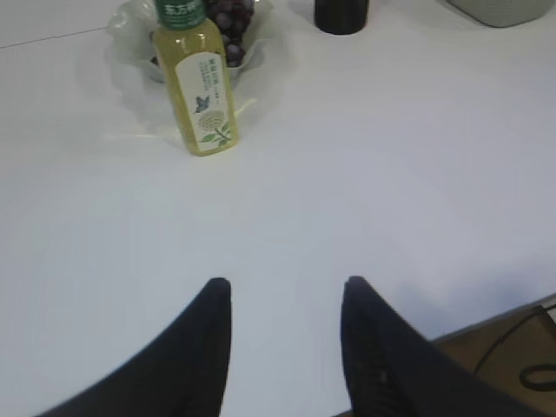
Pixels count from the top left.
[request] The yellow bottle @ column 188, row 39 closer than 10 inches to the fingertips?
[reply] No
